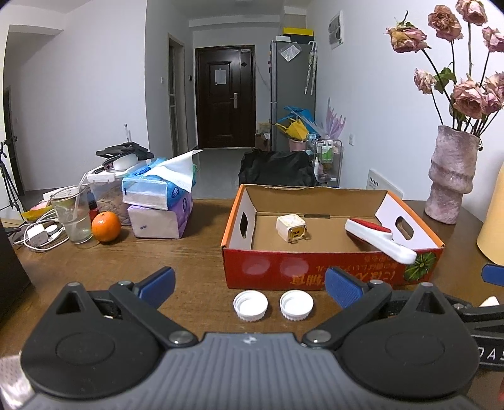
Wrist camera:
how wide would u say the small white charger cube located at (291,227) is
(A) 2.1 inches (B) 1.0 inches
A
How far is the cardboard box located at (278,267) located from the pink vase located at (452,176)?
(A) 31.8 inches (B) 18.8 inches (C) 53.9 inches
B
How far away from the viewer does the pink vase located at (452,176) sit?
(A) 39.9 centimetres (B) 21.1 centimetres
A
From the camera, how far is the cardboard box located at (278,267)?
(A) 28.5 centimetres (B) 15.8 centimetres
A
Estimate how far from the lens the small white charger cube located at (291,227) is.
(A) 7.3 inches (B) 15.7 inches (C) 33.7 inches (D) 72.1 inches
B
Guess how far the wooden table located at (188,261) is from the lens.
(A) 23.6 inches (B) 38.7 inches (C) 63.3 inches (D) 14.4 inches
D
